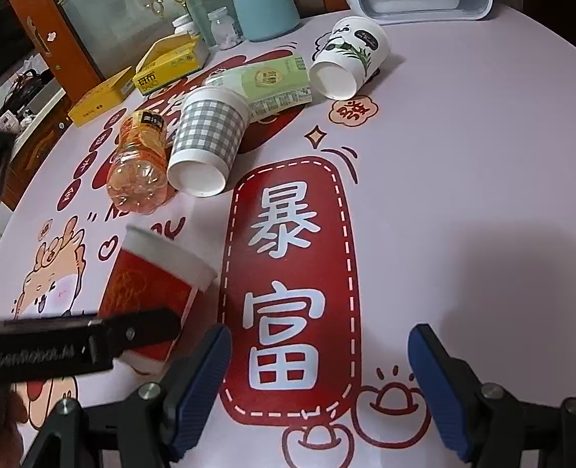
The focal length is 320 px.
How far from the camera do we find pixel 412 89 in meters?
0.290

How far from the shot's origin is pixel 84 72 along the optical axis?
63.2 cm

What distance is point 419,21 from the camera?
0.404 meters

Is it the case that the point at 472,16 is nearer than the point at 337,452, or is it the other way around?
the point at 337,452

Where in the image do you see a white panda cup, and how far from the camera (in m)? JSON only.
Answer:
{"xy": [349, 58], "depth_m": 0.267}

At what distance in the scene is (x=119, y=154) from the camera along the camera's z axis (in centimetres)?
26.4

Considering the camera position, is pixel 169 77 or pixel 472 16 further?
pixel 169 77

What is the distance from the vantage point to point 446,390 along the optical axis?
74 mm

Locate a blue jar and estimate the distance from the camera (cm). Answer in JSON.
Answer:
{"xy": [265, 9], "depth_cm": 45.4}

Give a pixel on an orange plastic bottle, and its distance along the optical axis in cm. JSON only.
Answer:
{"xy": [139, 165], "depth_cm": 25.8}

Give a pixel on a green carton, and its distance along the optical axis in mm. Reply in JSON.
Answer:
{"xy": [267, 88], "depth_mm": 281}

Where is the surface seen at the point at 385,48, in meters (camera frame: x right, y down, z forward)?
(0.101, -0.205, 0.288)

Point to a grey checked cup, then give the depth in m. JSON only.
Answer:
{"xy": [206, 145], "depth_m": 0.243}

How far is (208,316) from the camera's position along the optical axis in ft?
0.682

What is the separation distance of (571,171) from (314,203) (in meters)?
0.225

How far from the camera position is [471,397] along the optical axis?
0.219ft

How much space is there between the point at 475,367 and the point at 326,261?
115 mm

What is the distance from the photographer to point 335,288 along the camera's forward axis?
191 mm

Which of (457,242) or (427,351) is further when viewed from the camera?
(457,242)

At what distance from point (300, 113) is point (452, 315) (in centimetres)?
25.0

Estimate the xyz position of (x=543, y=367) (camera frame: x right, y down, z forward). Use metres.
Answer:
(0.142, 0.075, 0.120)

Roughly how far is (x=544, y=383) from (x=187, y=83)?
0.601 m

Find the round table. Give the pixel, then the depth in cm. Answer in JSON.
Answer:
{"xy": [523, 201], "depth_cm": 18.1}
